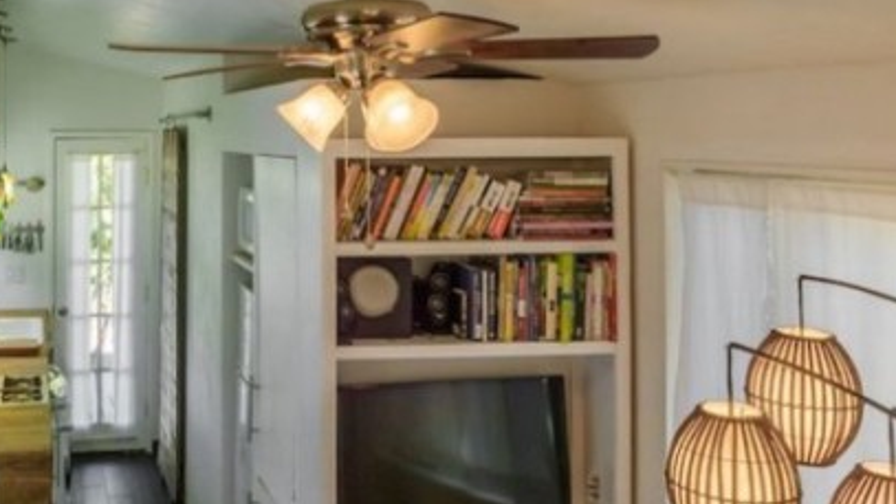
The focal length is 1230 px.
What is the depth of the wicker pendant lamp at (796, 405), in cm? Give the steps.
Endpoints: (803, 327), (803, 466)
Actual size: about 23.9 cm
Size in pixels = 466 - 327 = 139 px
Depth = focal length * actual size / size in pixels = 1230 * 23.9 / 139 = 211.5 cm
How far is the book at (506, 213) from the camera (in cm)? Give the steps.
Endpoints: (517, 181), (493, 239)
Actual size: about 18.4 cm
Size in pixels = sqrt((517 - 493)^2 + (239 - 181)^2) = 63 px
Depth = focal length * actual size / size in pixels = 1230 * 18.4 / 63 = 359.2 cm
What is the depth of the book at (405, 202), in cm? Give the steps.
Endpoints: (418, 164), (388, 240)
Actual size: about 23.7 cm
Size in pixels = sqrt((418 - 388)^2 + (240 - 164)^2) = 82 px
Depth = focal length * actual size / size in pixels = 1230 * 23.7 / 82 = 355.5 cm
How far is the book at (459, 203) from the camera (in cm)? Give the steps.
Endpoints: (476, 167), (441, 239)
Actual size: about 23.4 cm
Size in pixels = sqrt((476 - 441)^2 + (239 - 167)^2) = 80 px
Depth = focal length * actual size / size in pixels = 1230 * 23.4 / 80 = 359.8 cm
